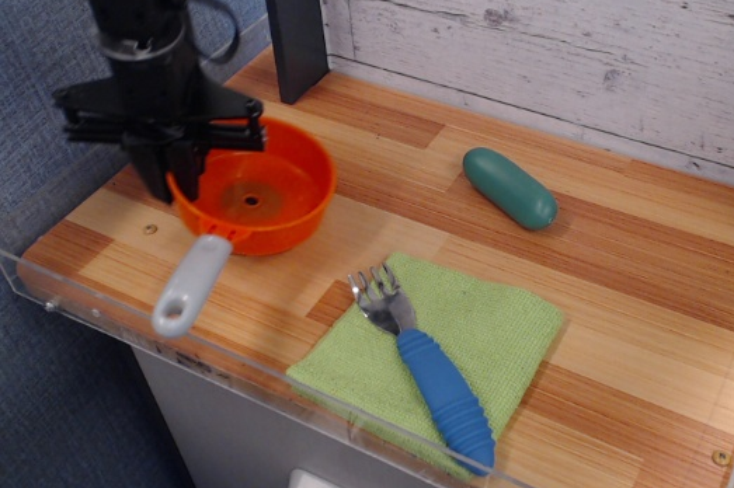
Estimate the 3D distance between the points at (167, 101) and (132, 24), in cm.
4.6
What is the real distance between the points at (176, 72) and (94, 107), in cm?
5.0
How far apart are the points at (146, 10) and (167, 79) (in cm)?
4.0
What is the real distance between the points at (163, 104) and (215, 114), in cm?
2.5
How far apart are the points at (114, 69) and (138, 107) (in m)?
0.02
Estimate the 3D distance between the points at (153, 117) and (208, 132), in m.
0.03
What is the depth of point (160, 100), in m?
0.41
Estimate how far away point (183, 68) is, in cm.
41.6
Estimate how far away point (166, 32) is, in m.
0.39
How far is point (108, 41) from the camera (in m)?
0.38
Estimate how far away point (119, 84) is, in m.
0.40
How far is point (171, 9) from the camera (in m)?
0.38
